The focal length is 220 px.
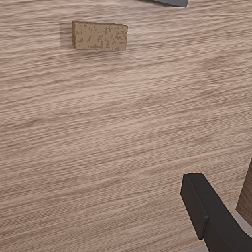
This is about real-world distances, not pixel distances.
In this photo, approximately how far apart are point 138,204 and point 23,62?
1.402ft

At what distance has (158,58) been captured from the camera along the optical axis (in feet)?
1.289

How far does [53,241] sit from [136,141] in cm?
33.6

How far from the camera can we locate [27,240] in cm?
51.3

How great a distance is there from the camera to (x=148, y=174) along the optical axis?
1.731 ft

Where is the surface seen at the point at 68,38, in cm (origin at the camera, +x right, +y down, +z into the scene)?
(-8.7, -13.2, 33.0)

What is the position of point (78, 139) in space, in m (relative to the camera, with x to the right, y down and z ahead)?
(-0.092, 0.027, 0.421)

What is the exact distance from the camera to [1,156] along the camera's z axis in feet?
1.271

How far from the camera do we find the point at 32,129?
1.252 feet

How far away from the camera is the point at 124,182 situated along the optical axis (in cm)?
51.7

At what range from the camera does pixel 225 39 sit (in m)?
0.416

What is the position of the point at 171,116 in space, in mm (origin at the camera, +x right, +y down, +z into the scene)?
(93, -19, 464)

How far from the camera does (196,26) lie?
0.386m

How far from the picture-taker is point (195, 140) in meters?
0.522
